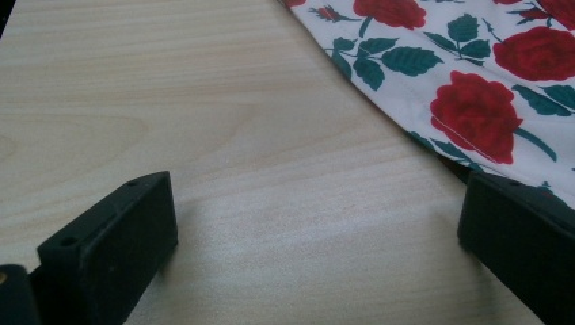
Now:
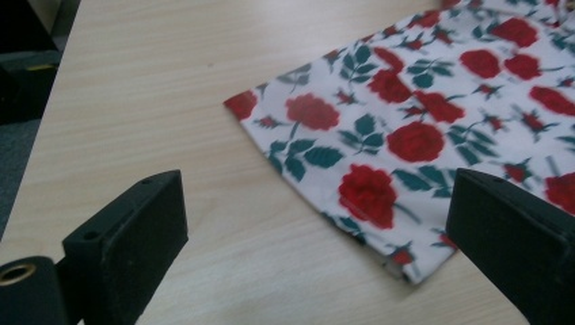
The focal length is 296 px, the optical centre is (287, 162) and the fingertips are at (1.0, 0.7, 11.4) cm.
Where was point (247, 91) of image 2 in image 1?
out of view
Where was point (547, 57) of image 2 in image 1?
out of view
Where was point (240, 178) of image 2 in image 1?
[291, 80]
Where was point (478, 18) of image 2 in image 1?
out of view
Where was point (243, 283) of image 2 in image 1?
[295, 219]
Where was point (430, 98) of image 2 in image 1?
[556, 0]
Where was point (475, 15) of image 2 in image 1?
out of view
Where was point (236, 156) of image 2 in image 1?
[285, 53]
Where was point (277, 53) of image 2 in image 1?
out of view
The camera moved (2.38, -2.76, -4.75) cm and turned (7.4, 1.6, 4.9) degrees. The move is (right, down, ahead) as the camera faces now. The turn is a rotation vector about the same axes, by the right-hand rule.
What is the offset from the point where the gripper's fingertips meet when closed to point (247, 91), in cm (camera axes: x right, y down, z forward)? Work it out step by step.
Same point in image 1: out of view, so can't triangulate
Estimated depth ~ 21.9 cm
Right of the camera = (x - centre x) * depth / focal length = (247 - 287) * 21.9 / 296 = -3.0 cm
Down from the camera = (y - centre y) * depth / focal length = (91 - 162) * 21.9 / 296 = -5.3 cm
From the fingertips = (right, down, depth) - fingertips = (-3.0, -5.3, 21.9) - (1.0, 0.7, 11.4) = (-4.0, -6.0, 10.5) cm
Between the fingers? no
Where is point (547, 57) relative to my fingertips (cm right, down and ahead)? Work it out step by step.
Same point in image 1: out of view, so can't triangulate
Estimated depth ~ 23.1 cm
Right of the camera ~ 20.5 cm
Down from the camera ~ -8.3 cm
From the fingertips = (right, down, depth) - fingertips = (20.5, -8.3, 23.1) - (1.0, 0.7, 11.4) = (19.5, -9.0, 11.7) cm
Between the fingers? no
